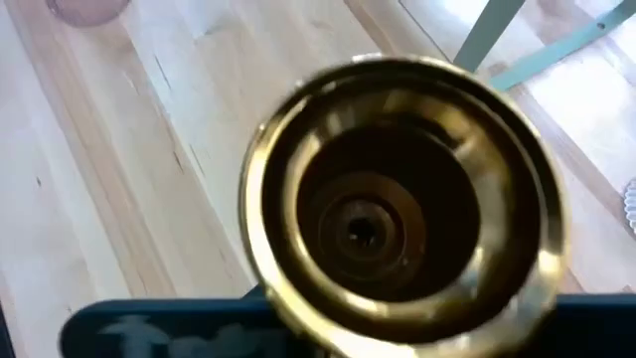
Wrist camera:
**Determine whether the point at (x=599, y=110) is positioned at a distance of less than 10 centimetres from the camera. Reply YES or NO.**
NO

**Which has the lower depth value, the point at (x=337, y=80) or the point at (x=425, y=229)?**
point at (x=337, y=80)

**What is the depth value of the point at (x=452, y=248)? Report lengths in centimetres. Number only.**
8.7

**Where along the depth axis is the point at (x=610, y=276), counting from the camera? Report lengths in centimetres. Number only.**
22.5

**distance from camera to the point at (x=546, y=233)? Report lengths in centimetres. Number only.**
6.4

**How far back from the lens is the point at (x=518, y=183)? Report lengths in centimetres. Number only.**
7.3

